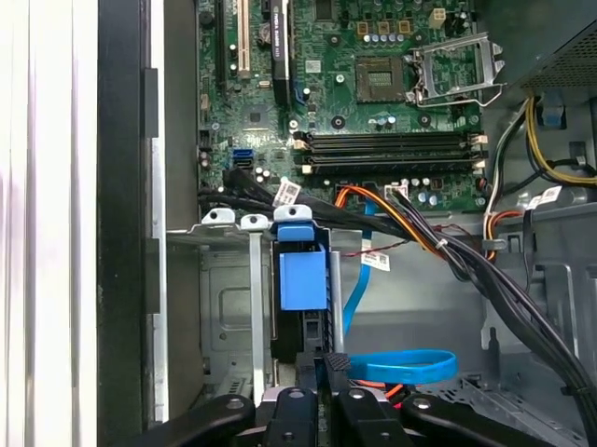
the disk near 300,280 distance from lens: 0.167 m
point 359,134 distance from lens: 0.312 m
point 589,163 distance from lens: 0.327 m
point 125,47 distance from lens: 0.158 m
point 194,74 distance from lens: 0.303 m
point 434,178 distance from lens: 0.309 m
